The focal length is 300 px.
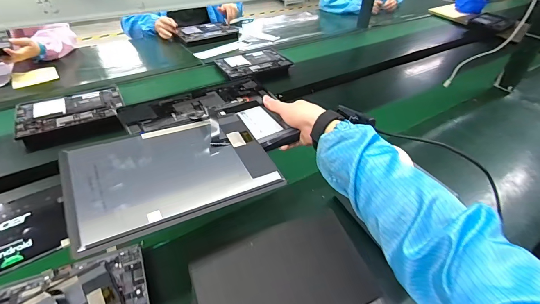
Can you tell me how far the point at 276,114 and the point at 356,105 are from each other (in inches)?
42.99

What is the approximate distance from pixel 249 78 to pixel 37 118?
607 mm

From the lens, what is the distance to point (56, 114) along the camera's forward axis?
0.81 meters

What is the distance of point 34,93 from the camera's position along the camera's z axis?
1.07 metres

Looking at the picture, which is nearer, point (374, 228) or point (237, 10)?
point (374, 228)

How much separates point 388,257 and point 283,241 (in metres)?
0.16

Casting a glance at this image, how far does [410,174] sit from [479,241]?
9.9 cm

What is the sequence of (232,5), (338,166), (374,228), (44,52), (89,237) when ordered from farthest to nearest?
1. (232,5)
2. (44,52)
3. (338,166)
4. (374,228)
5. (89,237)

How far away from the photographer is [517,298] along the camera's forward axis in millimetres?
226

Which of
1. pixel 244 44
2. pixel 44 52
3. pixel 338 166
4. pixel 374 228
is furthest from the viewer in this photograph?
pixel 244 44

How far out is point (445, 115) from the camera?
3.188ft

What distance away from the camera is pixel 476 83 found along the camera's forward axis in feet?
3.76

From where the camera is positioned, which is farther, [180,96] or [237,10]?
[237,10]

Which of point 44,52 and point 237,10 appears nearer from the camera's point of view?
point 44,52

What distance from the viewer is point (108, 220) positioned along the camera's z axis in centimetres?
32.7

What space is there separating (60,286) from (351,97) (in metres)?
1.35

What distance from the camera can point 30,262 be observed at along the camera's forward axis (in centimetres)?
49.9

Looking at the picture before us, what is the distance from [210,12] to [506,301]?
1.57m

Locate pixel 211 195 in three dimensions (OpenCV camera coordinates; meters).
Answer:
(-0.073, 0.055, 0.379)

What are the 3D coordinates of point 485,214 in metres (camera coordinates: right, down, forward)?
(0.221, 0.064, 0.309)

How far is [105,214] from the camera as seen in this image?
33.3cm

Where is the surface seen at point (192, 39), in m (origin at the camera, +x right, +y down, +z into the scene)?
(-0.324, -0.472, 1.267)

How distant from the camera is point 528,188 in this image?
74.2 cm
